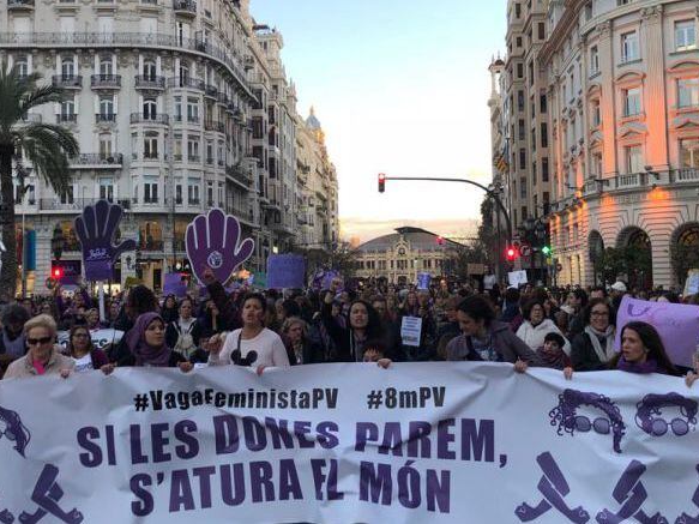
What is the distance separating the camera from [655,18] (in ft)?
147

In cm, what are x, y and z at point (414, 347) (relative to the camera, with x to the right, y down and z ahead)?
(80, 105, 988)

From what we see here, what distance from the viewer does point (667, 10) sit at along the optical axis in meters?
44.7

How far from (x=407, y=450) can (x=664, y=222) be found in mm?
42680

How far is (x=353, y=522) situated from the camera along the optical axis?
5.14m

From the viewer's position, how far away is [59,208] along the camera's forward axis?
188ft

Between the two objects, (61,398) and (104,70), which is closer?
(61,398)

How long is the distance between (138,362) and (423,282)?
2779 centimetres

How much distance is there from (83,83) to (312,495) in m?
58.7

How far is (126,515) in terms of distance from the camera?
5.13 meters

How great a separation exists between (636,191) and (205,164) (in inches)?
1239

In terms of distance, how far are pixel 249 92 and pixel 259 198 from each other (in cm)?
978

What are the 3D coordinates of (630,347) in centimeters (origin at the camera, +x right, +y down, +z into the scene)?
(184, 56, 528)

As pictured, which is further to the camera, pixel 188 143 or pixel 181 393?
pixel 188 143

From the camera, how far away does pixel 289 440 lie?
17.8 feet

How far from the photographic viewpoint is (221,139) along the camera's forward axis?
63154 millimetres

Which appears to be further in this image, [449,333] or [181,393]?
[449,333]

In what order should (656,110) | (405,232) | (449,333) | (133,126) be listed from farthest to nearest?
(133,126) > (656,110) > (405,232) > (449,333)

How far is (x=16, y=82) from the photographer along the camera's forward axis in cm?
2929

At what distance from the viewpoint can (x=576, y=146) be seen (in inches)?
2147

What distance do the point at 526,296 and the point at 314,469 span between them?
5.37m

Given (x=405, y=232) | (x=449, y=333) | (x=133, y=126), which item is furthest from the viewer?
(x=133, y=126)

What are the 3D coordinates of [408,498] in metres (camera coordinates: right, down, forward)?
(0.38, 1.52, 5.16)
